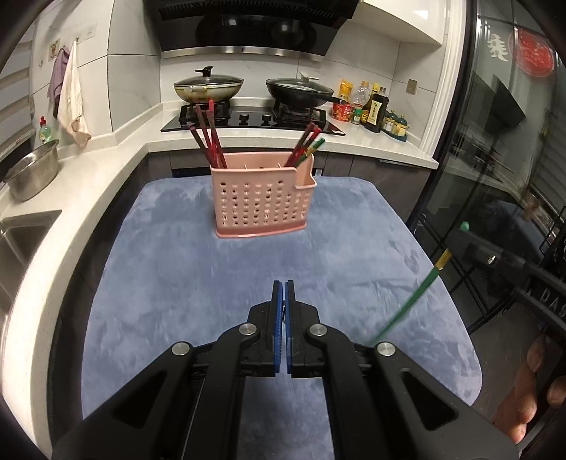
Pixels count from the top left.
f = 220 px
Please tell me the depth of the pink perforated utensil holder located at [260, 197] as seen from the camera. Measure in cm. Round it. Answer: The camera is 36 cm from the pink perforated utensil holder located at [260, 197].
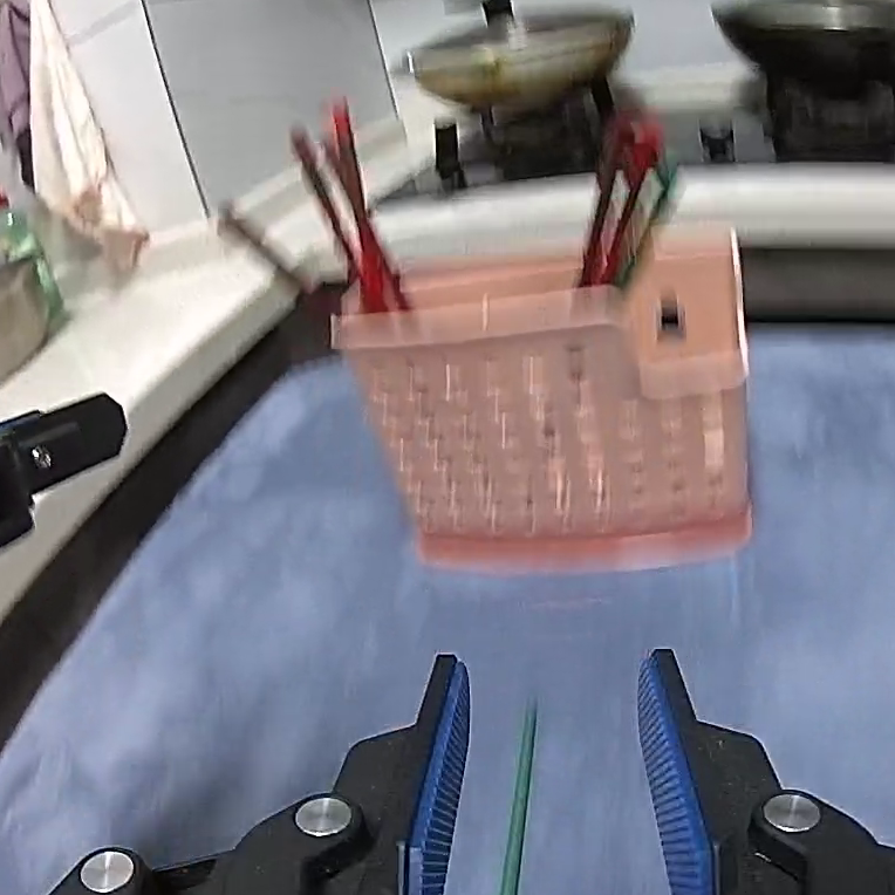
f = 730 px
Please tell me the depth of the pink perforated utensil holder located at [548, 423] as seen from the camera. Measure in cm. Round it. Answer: The camera is 33 cm from the pink perforated utensil holder located at [548, 423].
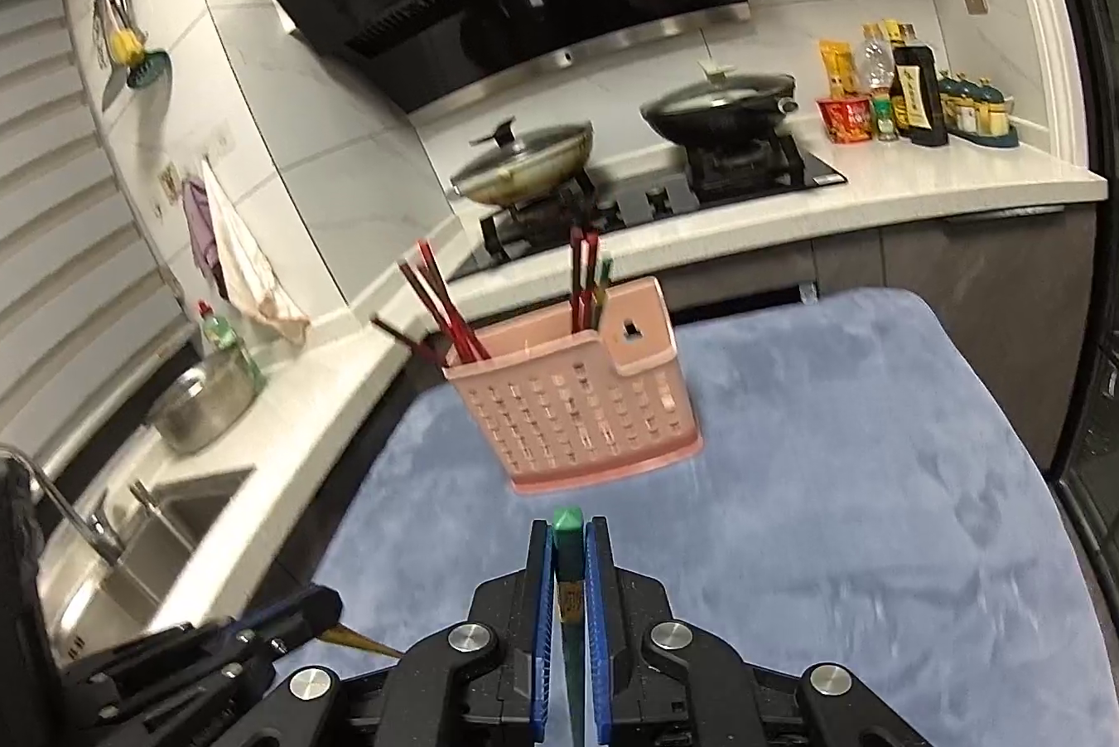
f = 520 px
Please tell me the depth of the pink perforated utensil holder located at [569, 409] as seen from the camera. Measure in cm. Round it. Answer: The camera is 42 cm from the pink perforated utensil holder located at [569, 409].
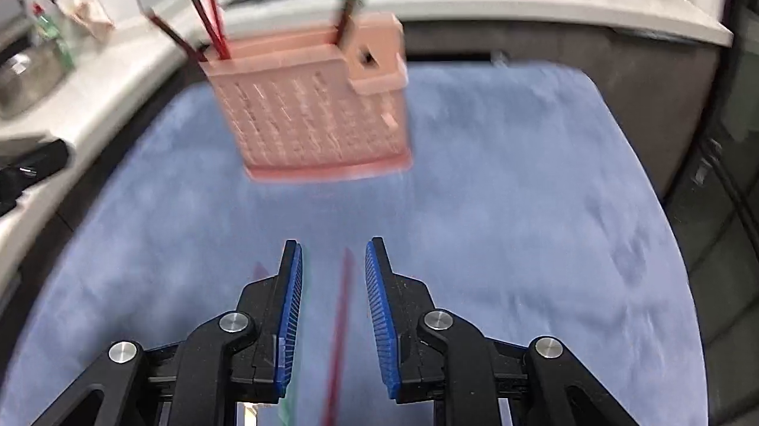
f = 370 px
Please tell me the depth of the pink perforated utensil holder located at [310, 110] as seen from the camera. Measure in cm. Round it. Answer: The camera is 34 cm from the pink perforated utensil holder located at [310, 110].
